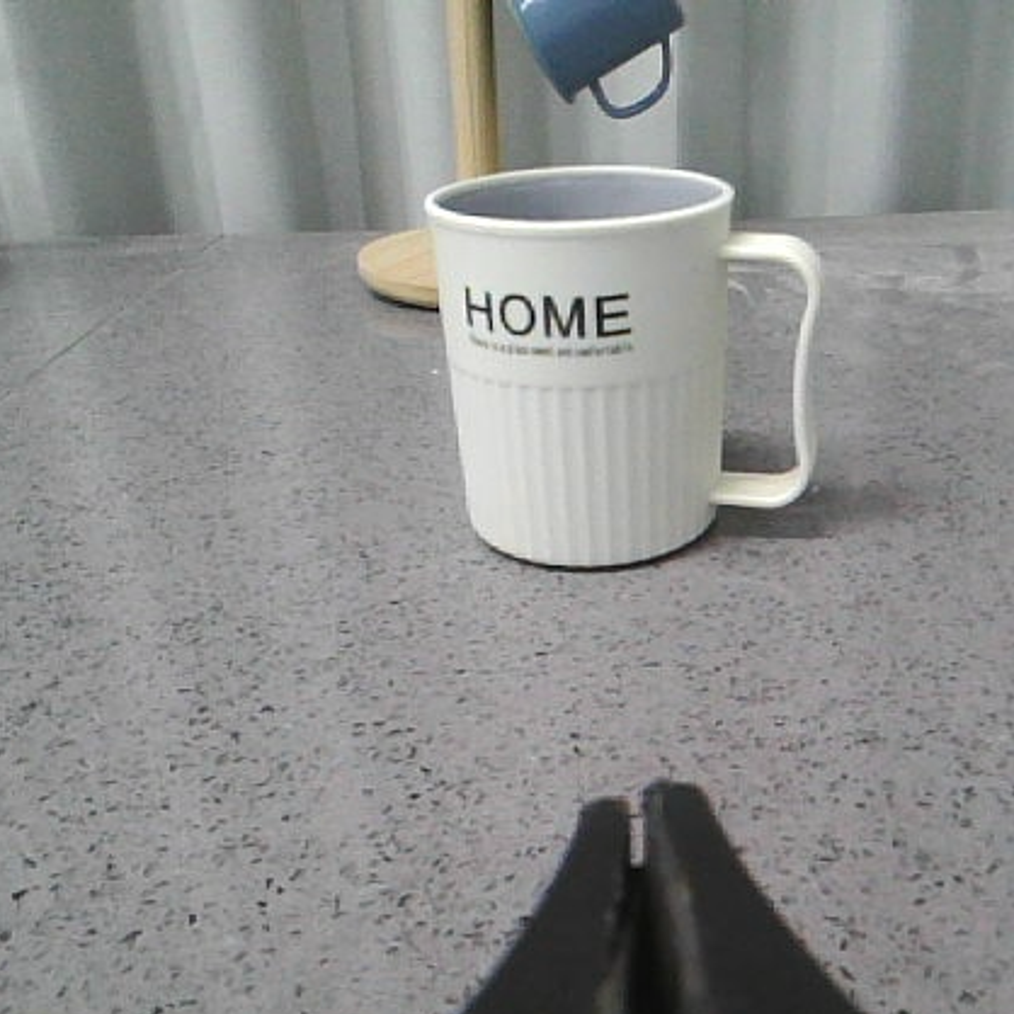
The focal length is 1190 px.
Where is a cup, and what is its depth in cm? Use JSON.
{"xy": [590, 365], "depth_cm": 31.0}
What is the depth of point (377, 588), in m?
0.33
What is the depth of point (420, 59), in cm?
73.0
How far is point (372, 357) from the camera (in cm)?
51.6
